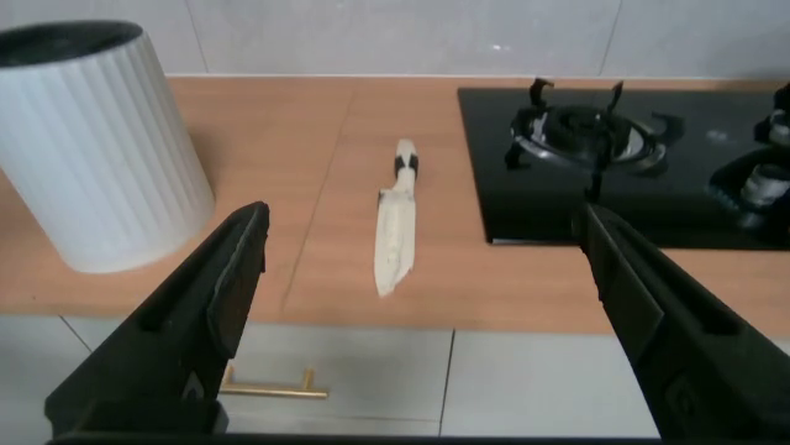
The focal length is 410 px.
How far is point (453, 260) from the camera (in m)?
0.410
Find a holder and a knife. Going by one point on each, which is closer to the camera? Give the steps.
Holder: pixel (100, 147), depth ≈ 34.4 cm
Knife: pixel (395, 229), depth ≈ 42.0 cm
Compare the depths: 34.4 < 42.0
Closer: holder
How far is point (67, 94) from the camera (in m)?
0.310
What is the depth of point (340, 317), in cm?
36.7
